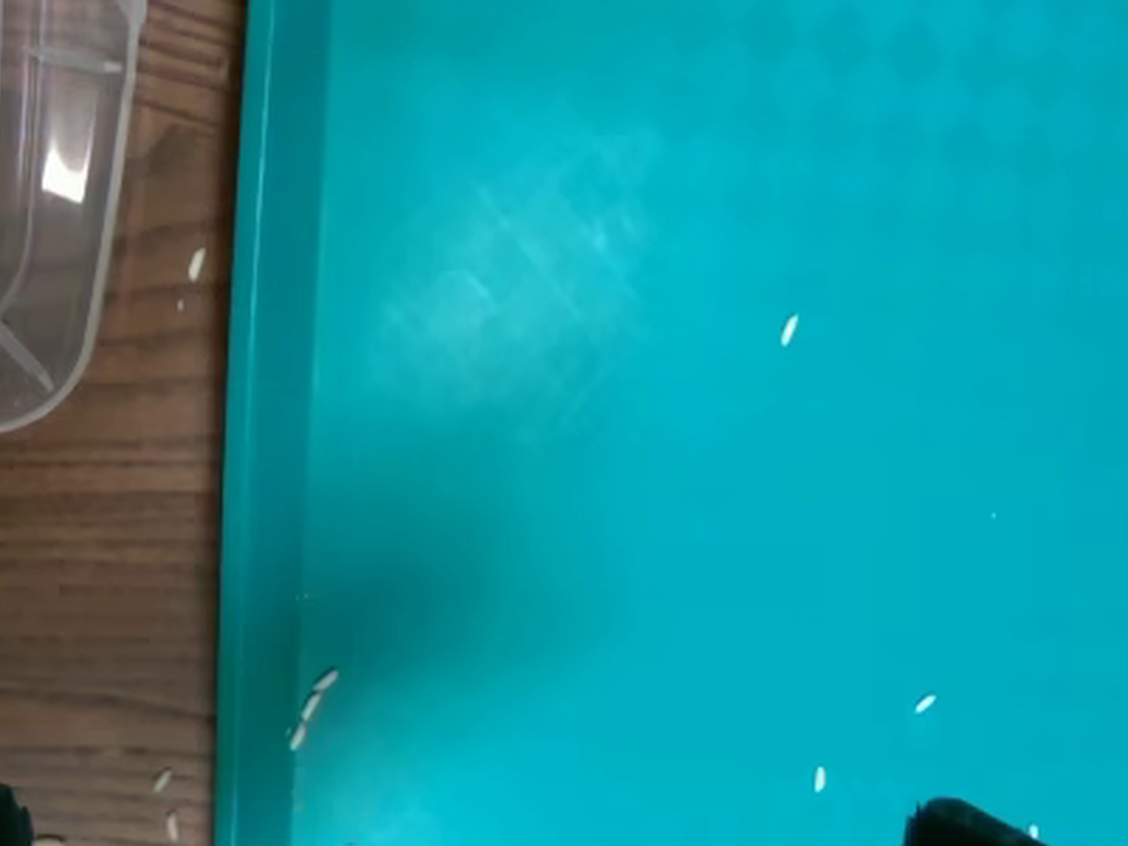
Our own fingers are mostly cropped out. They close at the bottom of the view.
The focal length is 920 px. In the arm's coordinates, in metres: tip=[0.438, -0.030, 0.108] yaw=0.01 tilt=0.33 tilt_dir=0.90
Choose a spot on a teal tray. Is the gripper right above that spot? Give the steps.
Teal tray: at (692, 424)
Where the gripper would land: (358, 563)
Offset right in the picture ≈ 0.076 m
Offset up in the picture ≈ 0.030 m
Picture right, in the arm's axes = (cos(yaw), sin(yaw)) = (cos(0.01), sin(0.01)) = (1.000, 0.010)
Picture up, in the arm's axes = (-sin(yaw), cos(yaw)) = (-0.010, 1.000)
Move = offset right * picture right + offset up * picture up = 0.076 * (1.000, 0.010) + 0.030 * (-0.010, 1.000) = (0.076, 0.031) m
Target = tip + move = (0.438, -0.030) + (0.076, 0.031) = (0.514, 0.001) m
Length of the move = sqrt(0.076^2 + 0.031^2) = 0.082 m
Lined up (within 0.02 m)? 0.082 >= 0.02, so no
